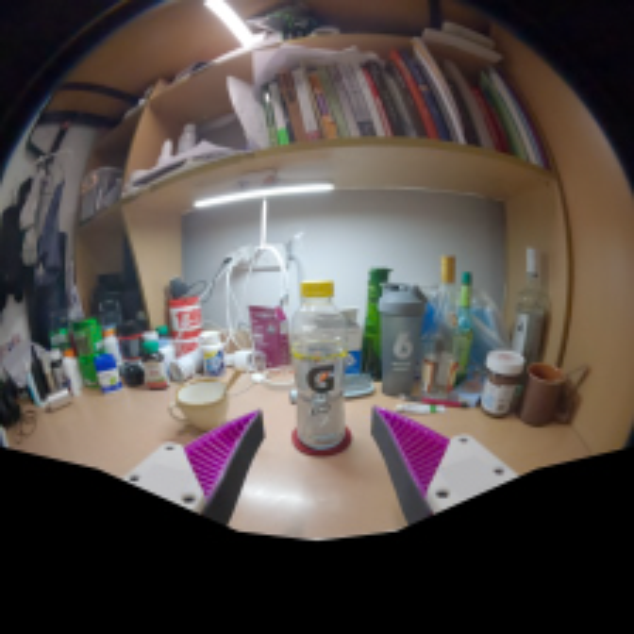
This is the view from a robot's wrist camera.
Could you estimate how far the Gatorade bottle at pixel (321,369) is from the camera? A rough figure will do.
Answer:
about 27 centimeters
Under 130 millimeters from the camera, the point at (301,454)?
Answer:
no
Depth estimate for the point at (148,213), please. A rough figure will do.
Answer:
about 53 centimeters
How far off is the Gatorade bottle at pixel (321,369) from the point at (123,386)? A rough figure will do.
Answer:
about 53 centimeters
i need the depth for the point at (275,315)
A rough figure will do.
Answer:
about 58 centimeters
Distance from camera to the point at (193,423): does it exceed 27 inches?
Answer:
no
